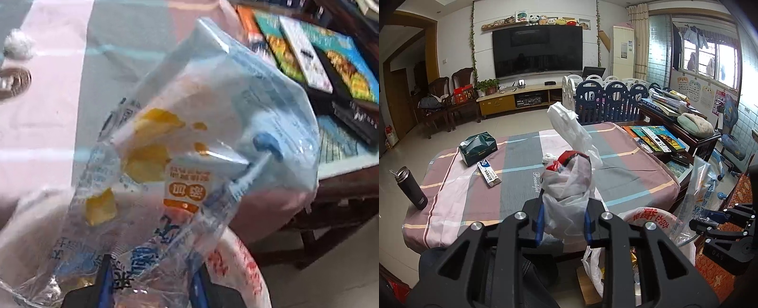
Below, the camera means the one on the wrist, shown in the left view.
the point at [349, 143] vs the white-lined bin seen at [243, 277] closest ... The white-lined bin seen at [243, 277]
the point at [320, 174] vs the point at [239, 35] closest ... The point at [320, 174]
the point at [214, 124] vs the point at [12, 189] closest ... The point at [214, 124]
